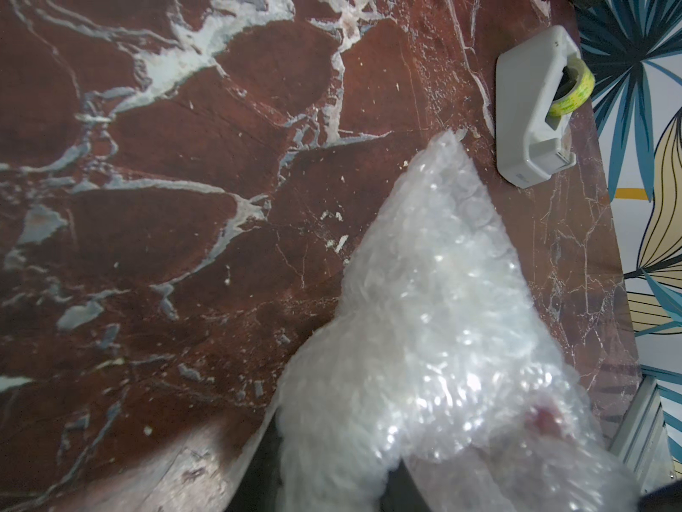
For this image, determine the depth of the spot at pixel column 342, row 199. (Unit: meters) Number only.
0.168
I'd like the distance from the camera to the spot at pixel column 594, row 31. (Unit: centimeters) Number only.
46.4
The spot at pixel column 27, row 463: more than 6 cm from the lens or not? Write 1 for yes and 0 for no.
1
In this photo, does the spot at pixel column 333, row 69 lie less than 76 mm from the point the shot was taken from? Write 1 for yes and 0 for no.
0
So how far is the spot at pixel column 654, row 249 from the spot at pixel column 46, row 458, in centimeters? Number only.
69.9
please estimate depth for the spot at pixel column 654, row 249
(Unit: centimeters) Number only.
47.2
